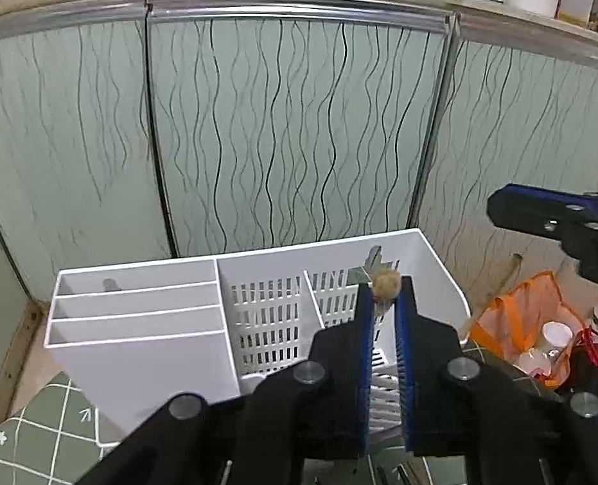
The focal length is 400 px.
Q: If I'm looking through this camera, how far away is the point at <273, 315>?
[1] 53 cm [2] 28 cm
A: 2
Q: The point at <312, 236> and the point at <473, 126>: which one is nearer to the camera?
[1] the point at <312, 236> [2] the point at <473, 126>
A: 2
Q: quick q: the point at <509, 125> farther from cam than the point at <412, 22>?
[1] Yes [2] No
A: 1
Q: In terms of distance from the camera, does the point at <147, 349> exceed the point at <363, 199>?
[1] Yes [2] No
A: 2
